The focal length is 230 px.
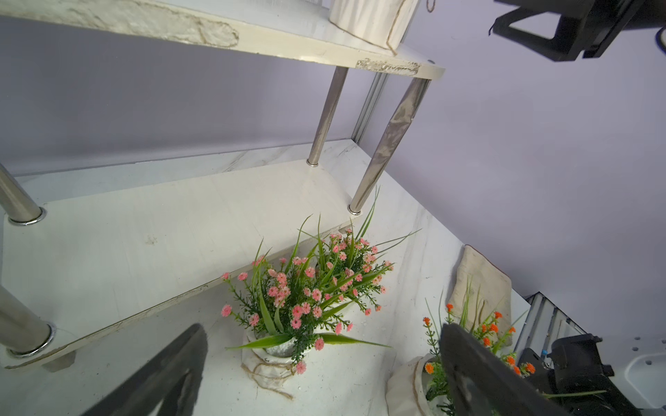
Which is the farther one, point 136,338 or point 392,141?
point 392,141

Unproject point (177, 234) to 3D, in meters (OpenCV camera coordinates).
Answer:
(-0.220, 0.041, 0.343)

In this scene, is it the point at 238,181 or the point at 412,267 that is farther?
the point at 412,267

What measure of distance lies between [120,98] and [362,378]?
0.62 metres

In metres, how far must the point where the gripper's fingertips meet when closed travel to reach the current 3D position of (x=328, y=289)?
0.17

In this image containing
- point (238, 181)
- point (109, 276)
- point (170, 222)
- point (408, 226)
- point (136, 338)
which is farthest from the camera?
point (408, 226)

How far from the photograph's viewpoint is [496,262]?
0.68m

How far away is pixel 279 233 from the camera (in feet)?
1.32

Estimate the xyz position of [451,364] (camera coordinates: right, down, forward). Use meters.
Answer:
(0.048, 0.059, 0.092)

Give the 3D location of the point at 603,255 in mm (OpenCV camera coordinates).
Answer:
(617, 107, 522)

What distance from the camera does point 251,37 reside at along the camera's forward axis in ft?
0.48

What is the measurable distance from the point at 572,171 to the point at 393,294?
18.93 inches

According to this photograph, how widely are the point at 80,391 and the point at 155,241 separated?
16.2cm

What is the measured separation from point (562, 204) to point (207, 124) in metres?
0.86

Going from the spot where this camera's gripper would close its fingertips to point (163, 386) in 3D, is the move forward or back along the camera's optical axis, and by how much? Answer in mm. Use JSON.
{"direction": "back", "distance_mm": 28}

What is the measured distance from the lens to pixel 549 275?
0.60 metres

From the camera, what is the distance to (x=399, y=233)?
0.61 metres

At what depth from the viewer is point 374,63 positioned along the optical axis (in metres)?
0.23

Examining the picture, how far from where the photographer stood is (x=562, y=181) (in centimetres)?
53.6

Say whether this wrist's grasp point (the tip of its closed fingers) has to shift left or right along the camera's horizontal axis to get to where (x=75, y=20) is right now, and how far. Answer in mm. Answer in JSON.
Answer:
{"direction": "left", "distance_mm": 108}

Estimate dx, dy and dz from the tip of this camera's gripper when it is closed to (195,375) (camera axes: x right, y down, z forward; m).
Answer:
(-0.048, 0.008, -0.010)

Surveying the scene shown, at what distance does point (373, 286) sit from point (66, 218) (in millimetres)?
415

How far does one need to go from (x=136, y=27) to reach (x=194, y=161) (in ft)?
1.63

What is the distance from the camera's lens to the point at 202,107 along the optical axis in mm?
531

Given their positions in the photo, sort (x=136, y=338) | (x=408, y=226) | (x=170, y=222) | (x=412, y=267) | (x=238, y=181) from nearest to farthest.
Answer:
(x=136, y=338) < (x=170, y=222) < (x=238, y=181) < (x=412, y=267) < (x=408, y=226)

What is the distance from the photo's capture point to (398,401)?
1.041 feet

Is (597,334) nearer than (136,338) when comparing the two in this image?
No
